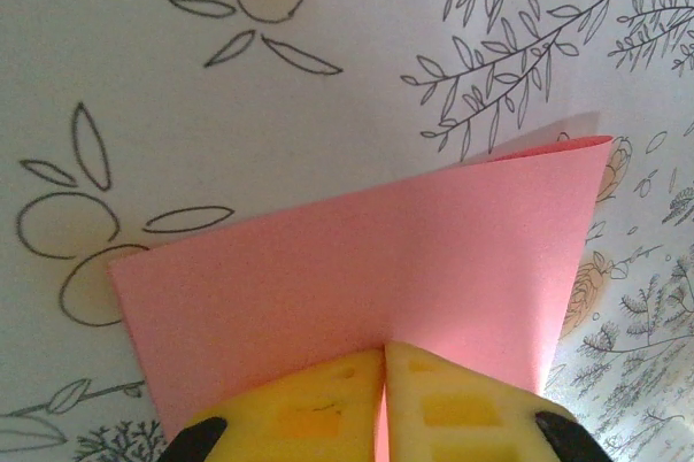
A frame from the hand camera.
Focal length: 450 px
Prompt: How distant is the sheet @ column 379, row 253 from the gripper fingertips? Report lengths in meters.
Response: 0.029 meters.

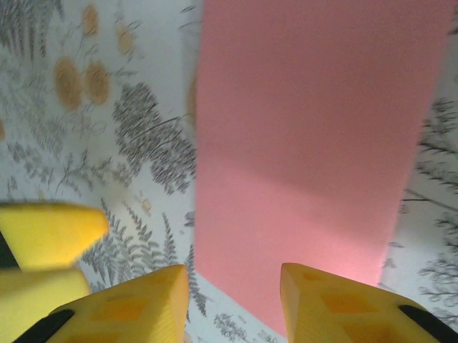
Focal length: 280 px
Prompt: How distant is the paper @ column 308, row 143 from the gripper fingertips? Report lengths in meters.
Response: 0.061 meters.

